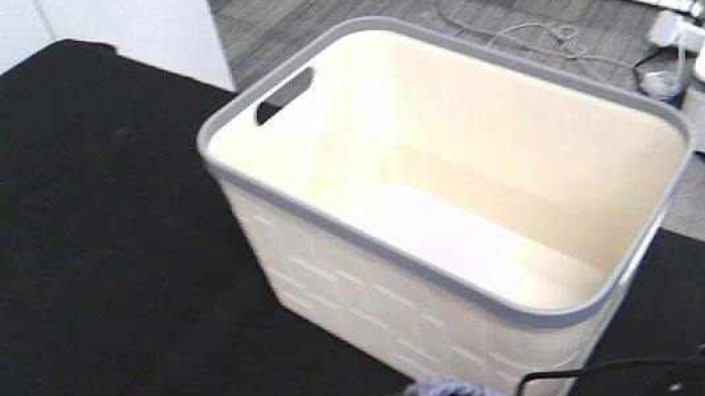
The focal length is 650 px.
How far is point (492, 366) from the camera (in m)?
0.499
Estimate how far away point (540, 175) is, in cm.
66.0
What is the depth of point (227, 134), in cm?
55.5
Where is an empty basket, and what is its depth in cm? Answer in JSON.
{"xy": [435, 287], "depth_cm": 45.9}
